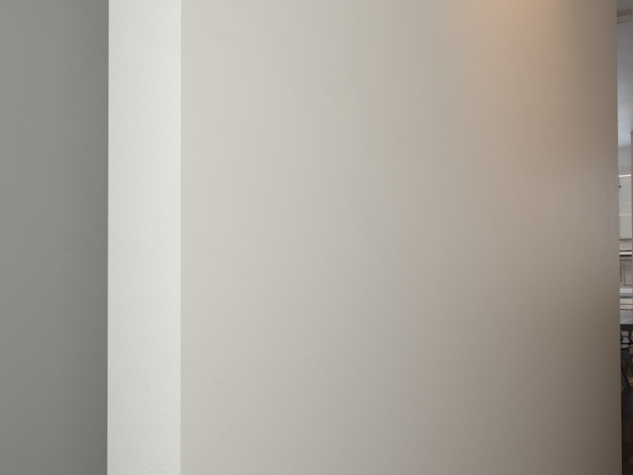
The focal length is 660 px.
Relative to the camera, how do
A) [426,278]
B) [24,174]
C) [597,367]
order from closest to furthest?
[426,278], [24,174], [597,367]

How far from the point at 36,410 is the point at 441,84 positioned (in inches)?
51.8

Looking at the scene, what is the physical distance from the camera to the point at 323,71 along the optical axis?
3.53 feet

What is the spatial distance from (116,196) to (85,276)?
1.09m

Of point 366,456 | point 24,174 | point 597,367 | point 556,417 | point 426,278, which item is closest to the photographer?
point 366,456

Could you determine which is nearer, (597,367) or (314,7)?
(314,7)

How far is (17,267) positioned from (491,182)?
1259 millimetres

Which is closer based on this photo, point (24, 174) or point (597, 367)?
point (24, 174)

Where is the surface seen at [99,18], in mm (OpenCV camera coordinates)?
(-636, -642, 1951)

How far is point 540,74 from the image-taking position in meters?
2.19

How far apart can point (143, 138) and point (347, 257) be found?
16.6 inches

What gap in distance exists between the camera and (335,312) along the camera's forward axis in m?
1.08

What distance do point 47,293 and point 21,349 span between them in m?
0.16

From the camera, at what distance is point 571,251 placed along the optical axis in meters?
2.49

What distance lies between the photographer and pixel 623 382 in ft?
19.7

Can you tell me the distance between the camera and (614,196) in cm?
330

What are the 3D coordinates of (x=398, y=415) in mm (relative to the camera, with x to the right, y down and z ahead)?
(159, 345, 1256)

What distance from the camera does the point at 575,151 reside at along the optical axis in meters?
2.59

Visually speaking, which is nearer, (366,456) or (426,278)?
(366,456)

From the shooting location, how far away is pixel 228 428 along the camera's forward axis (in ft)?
2.78

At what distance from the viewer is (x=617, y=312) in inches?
129

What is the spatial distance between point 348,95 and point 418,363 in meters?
0.56

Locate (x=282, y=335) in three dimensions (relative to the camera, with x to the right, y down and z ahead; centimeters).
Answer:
(-5, 14, 95)
